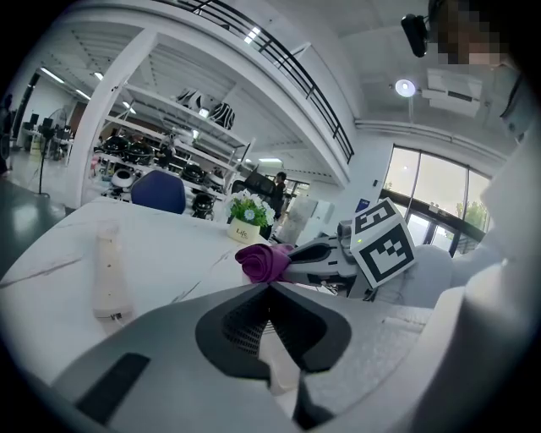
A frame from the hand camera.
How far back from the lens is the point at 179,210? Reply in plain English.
The z-distance from the camera to the point at 179,210 is 0.893m.

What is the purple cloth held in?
The other gripper's jaws

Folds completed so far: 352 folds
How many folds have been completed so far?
352 folds

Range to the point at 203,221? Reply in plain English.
The point at 203,221 sits 0.501m from the camera.

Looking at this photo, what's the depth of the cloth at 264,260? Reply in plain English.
Seen from the camera, the cloth at 264,260 lies at a depth of 0.181m.

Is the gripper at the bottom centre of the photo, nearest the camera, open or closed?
The gripper nearest the camera is open.

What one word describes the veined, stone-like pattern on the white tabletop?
Marble

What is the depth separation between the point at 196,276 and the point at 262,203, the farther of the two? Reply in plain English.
The depth of the point at 262,203 exceeds that of the point at 196,276 by 0.233m.

